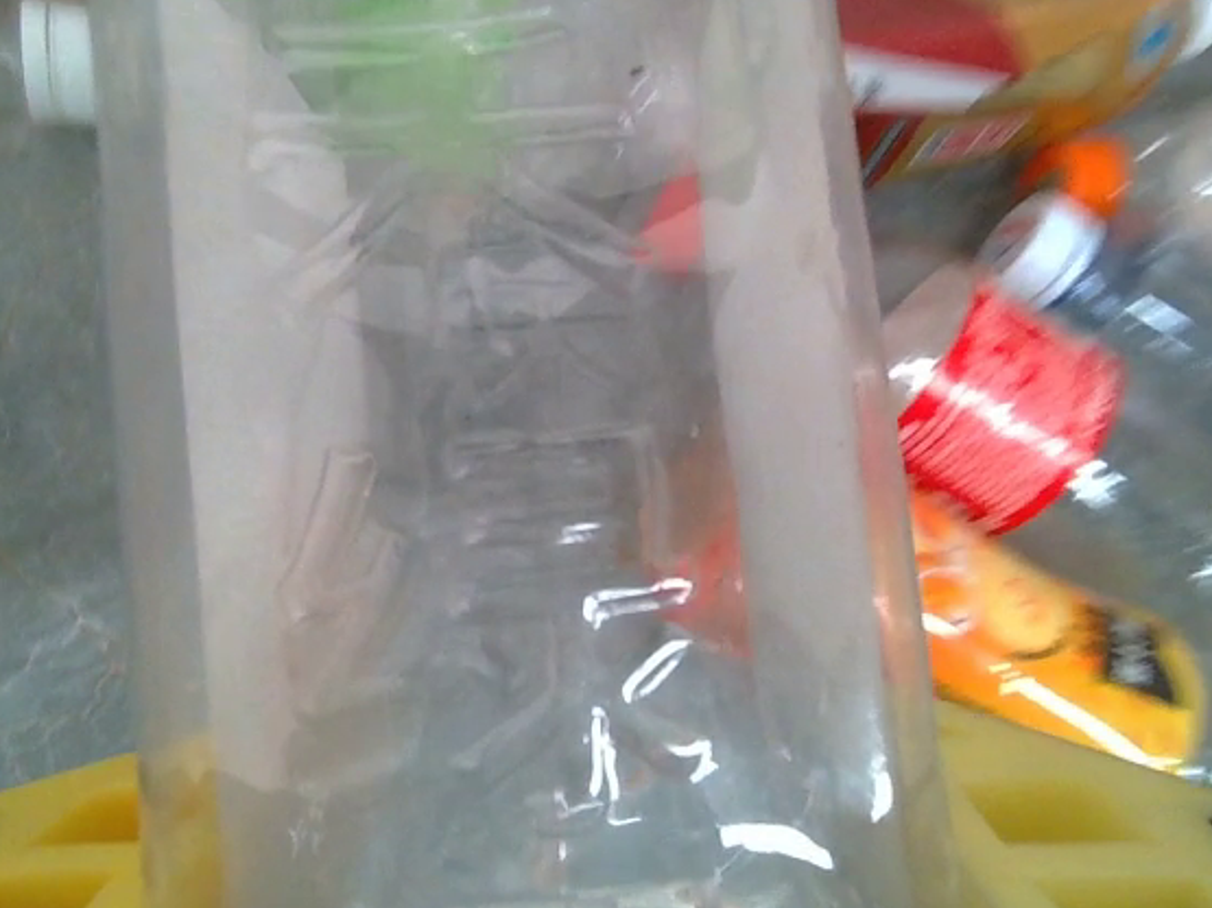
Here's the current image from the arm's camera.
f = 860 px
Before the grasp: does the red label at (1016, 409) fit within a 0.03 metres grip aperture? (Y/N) N
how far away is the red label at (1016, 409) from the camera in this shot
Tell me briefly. About 0.211 metres.
